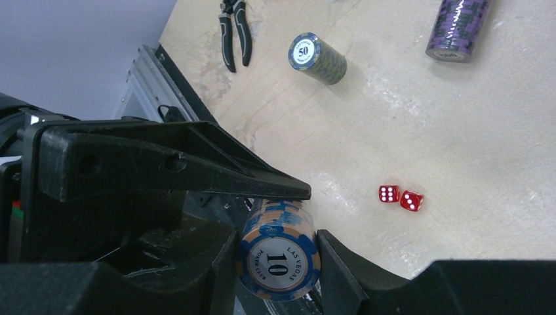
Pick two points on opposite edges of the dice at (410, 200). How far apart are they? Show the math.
Real span ≈ 1.9 cm
Opposite edges: (401, 197), (420, 204)
Span in the image = √((420 - 401)² + (204 - 197)²) = 20 px
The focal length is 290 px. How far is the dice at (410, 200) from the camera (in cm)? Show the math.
Distance from the camera = focal length · real span / span in the image = 290 · 1.9 / 20 = 27.6 cm
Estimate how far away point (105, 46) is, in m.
0.572
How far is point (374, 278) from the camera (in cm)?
7.3
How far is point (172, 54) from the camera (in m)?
0.563
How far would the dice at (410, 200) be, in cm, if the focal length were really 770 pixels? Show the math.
Distance from the camera = focal length · real span / span in the image = 770 · 1.9 / 20 = 73.2 cm
